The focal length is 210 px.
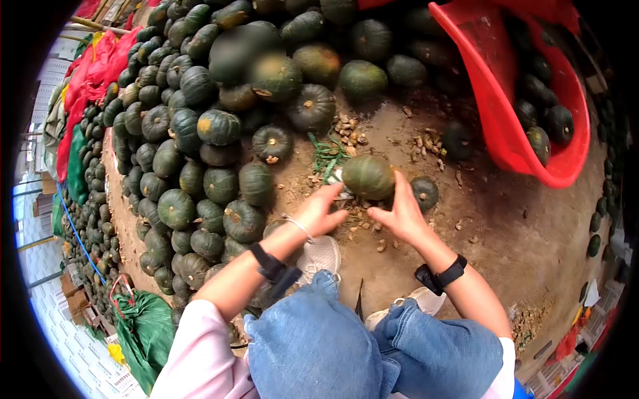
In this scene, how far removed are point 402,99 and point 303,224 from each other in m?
0.373

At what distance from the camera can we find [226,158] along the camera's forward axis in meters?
0.444

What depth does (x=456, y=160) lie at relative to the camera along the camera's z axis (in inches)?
16.77

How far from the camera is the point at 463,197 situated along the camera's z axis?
442 millimetres

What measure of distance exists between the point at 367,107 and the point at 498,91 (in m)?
0.306

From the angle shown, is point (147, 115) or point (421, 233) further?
point (147, 115)

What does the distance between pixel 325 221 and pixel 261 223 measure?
200mm

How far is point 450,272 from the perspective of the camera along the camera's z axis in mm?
259

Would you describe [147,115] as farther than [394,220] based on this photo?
Yes

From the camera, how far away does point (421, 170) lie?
0.457m

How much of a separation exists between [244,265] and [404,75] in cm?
46.9

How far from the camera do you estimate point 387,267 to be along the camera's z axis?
1.631 ft

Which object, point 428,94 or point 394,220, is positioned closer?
point 394,220

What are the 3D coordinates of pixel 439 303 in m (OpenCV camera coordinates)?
(0.308, 0.297, 0.445)

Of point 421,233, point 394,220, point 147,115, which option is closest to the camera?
point 421,233

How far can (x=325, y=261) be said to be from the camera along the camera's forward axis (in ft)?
1.550

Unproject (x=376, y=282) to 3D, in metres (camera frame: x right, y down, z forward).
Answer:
(0.129, 0.233, 0.502)

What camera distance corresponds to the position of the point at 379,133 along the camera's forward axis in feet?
1.524

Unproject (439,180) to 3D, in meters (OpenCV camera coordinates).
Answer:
(0.274, -0.037, 0.449)

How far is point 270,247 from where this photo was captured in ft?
1.028

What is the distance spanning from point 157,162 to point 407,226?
1.983 ft

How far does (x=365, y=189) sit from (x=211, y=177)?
376mm

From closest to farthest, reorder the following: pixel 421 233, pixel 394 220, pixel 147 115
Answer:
pixel 421 233 → pixel 394 220 → pixel 147 115
